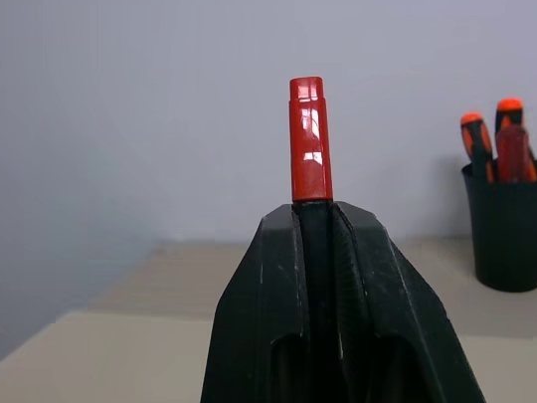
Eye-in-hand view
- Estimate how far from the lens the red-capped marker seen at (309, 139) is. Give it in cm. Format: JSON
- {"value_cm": 10.5}
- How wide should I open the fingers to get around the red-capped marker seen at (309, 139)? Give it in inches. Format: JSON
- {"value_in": 0.4}
